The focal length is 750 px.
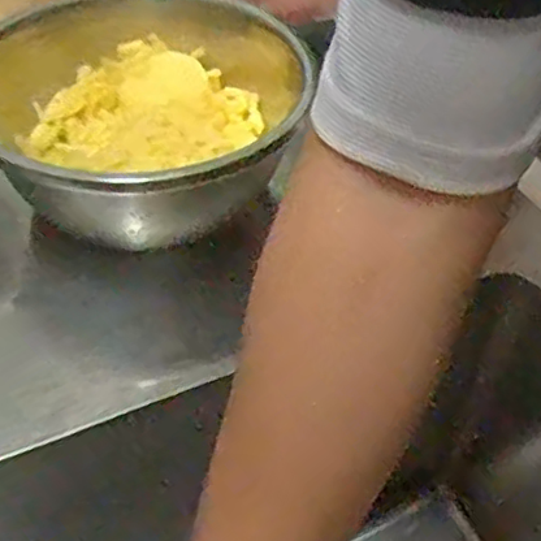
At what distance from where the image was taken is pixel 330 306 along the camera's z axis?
283 mm

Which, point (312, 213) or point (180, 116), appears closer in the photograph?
point (312, 213)

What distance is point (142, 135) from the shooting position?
49.0cm

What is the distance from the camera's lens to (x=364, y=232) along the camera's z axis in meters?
0.274

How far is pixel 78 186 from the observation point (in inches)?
15.24

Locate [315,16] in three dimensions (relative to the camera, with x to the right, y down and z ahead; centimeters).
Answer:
(3.6, -20.7, 60.4)

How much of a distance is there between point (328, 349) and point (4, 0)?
52.9 centimetres

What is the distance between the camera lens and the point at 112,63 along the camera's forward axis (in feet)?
1.758

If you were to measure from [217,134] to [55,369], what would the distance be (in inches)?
7.77

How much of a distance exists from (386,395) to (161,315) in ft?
0.619

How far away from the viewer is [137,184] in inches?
15.34

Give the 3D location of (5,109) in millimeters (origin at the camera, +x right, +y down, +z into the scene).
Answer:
(-185, -113, 535)

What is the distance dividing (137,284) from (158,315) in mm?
31

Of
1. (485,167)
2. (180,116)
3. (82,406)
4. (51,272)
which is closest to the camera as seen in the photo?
(485,167)

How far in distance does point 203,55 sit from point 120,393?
0.264 meters

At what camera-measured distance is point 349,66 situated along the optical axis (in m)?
0.262

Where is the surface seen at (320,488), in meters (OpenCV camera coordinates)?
(0.020, 0.087, 0.305)

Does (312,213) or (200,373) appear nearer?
(312,213)

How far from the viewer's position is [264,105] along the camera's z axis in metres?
0.538

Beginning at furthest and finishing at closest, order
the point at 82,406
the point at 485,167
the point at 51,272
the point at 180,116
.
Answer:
the point at 180,116 > the point at 51,272 > the point at 82,406 > the point at 485,167

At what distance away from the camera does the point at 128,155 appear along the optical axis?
47.3cm

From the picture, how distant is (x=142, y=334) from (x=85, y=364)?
0.117 feet

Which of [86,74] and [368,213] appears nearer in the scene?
[368,213]
